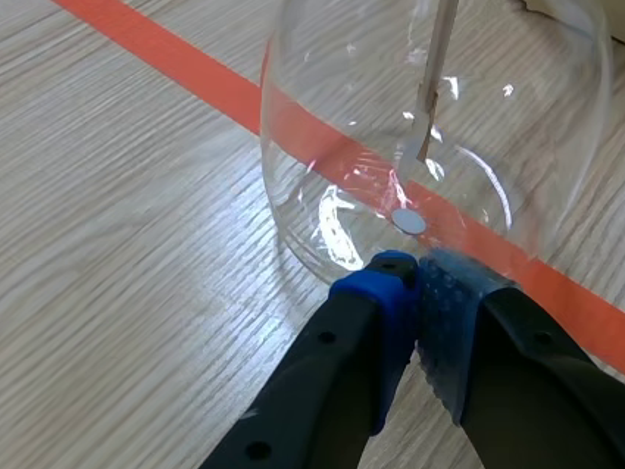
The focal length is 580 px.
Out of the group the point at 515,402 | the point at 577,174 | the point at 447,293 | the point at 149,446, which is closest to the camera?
the point at 515,402

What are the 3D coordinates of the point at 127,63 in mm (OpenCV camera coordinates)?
(-74, -69, 244)

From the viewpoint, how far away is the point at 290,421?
0.238 ft

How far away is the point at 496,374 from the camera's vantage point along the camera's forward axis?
3.72 inches

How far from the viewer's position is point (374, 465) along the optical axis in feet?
0.500

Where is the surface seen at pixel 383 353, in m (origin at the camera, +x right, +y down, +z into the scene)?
(0.013, 0.023, 0.108)

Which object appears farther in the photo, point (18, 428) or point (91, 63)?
point (91, 63)

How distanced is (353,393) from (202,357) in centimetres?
9.1

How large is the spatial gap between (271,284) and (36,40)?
0.155 m

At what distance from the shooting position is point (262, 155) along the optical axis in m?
0.212

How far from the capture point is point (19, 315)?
181 mm

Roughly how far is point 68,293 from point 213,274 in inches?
1.73

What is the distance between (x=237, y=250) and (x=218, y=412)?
53 millimetres

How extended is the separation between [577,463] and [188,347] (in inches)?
4.89

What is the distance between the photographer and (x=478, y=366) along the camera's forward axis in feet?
0.335

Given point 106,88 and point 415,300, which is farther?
point 106,88

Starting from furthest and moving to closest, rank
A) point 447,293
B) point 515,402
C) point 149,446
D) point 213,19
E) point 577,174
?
point 213,19 > point 577,174 > point 149,446 > point 447,293 > point 515,402

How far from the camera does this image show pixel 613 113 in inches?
9.01

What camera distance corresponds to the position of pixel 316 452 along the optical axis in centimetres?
6.9

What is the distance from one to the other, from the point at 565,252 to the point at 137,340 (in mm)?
141

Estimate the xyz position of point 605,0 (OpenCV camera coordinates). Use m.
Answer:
(0.129, -0.104, 0.245)

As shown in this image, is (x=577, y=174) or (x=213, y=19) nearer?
(x=577, y=174)

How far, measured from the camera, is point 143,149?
0.217 metres
